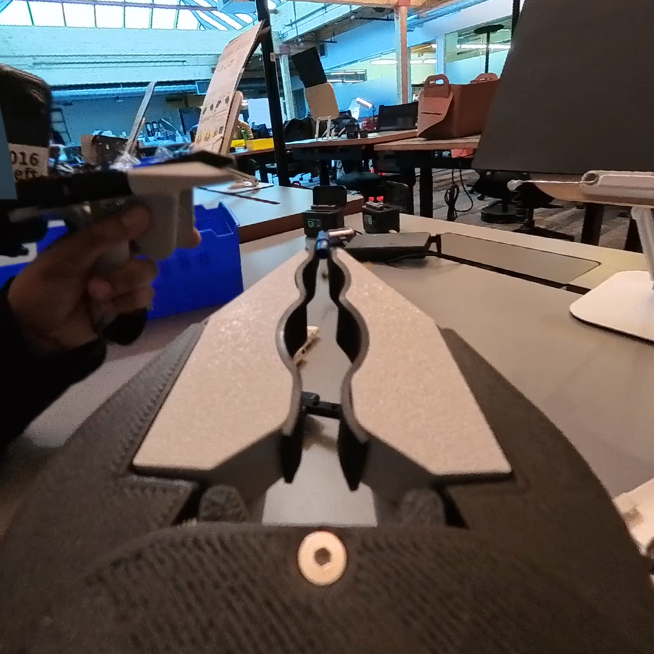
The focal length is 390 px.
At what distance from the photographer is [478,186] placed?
7.143ft

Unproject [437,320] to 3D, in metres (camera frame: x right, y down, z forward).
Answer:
(0.120, -0.012, 0.428)

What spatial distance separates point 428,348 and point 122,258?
0.251m

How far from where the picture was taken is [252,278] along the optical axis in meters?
0.593

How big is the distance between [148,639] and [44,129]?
345 millimetres

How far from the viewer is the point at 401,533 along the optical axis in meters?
0.056

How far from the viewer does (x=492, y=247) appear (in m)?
0.611

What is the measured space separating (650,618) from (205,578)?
5.4cm

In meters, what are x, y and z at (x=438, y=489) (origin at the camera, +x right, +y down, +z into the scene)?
(0.018, 0.025, 0.066)

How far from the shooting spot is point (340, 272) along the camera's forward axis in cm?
11.7

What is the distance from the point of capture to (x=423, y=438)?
7.1 cm

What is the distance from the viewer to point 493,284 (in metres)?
0.492

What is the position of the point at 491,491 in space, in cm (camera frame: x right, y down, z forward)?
(2.6, 2.5, 6.5)

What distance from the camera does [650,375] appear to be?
12.48 inches

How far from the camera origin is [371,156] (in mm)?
2530
